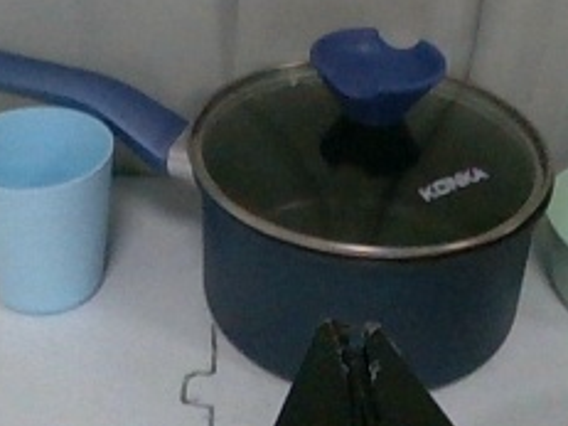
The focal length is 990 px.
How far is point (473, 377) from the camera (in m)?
0.466
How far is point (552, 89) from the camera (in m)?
0.545
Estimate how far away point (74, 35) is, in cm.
53.2
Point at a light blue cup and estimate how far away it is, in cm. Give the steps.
Pixel: (30, 156)
Edges: (31, 107), (31, 311)
Apparent size = 311 - 107 = 204 px
True size: about 10.3 cm
Distance from the camera = focal length * true size / apparent size = 990 * 10.3 / 204 = 50.0 cm
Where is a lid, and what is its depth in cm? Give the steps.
Pixel: (446, 180)
Edges: (193, 146), (548, 182)
Apparent size = sqrt((548 - 193)^2 + (182 - 146)^2) = 357 px
True size: about 16.5 cm
Distance from the camera = focal length * true size / apparent size = 990 * 16.5 / 357 = 45.8 cm
